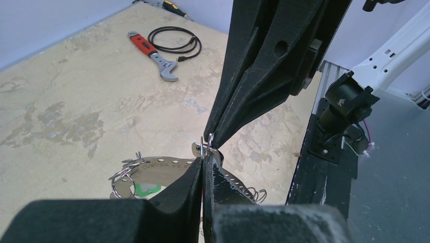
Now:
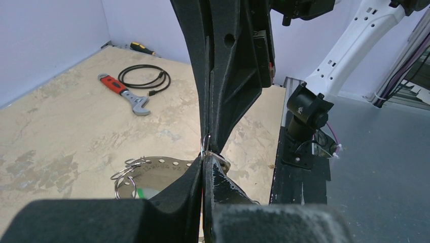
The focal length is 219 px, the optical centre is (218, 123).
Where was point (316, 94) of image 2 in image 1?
[363, 87]
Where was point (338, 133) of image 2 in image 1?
[373, 131]
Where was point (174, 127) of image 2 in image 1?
[200, 98]
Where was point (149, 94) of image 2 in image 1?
[178, 60]
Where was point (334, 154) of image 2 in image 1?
[365, 152]
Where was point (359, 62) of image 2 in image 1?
[424, 56]
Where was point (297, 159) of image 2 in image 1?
[325, 151]
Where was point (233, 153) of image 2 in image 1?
[258, 134]
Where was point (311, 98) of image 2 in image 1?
[356, 90]
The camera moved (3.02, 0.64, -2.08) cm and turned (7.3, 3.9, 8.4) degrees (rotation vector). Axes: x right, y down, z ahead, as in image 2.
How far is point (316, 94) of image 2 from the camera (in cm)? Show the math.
Same point in image 1: (363, 87)
Lens distortion: small
With the camera's turn undone = (363, 87) rotated by (-7.3, -3.9, -8.4) degrees = (336, 98)
Shift in x = 336 − 316 = 20 px
Pixels from centre = 336 − 218 = 118 px
Depth = (focal length × move right − pixels from centre × move ahead) ÷ shift = (219 × 3.02 − 118 × (-2.08)) ÷ 20 = (661.38 − (-245.44)) ÷ 20 = 906.82 ÷ 20 = 45.3 cm
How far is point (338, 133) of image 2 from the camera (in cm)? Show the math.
Same point in image 1: (373, 131)
Lens distortion: small
With the camera's turn undone = (373, 131) rotated by (-7.3, -3.9, -8.4) degrees = (354, 137)
Shift in x = 354 − 338 = 16 px
Pixels from centre = 354 − 218 = 136 px
Depth = (focal length × move right − pixels from centre × move ahead) ÷ shift = (219 × 3.02 − 136 × (-2.08)) ÷ 16 = (661.38 − (-282.88)) ÷ 16 = 944.26 ÷ 16 = 59.0 cm
